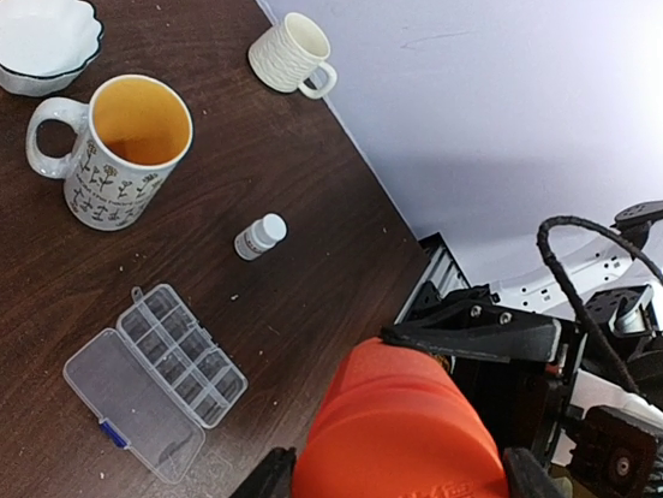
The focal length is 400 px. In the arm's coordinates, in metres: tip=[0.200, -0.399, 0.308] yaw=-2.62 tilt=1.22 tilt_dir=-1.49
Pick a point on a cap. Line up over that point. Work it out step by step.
Cap: pixel (269, 229)
Spot straight below the gripper: (398, 472)
Gap right in the picture ~ 0.068 m, after correcting for the viewing angle (in raw pixels, the point is left of the landing spot)
Gap up in the picture ~ 0.240 m
Picture right, in the arm's axes = (cos(yaw), sin(yaw)) = (cos(-2.62), sin(-2.62)) = (-0.867, -0.498)
Picture up, in the arm's axes = (-sin(yaw), cos(yaw)) = (0.498, -0.867)
Move = gap right * picture right + gap up * picture up = 0.068 * (-0.867, -0.498) + 0.240 * (0.498, -0.867) = (0.061, -0.242) m
Target = tip + move = (0.200, -0.399) + (0.061, -0.242) = (0.261, -0.641) m
Distance to move = sqrt(0.061**2 + (-0.242)**2) = 0.250 m
Already lined up (within 0.02 m)? 0.250 >= 0.02, so no
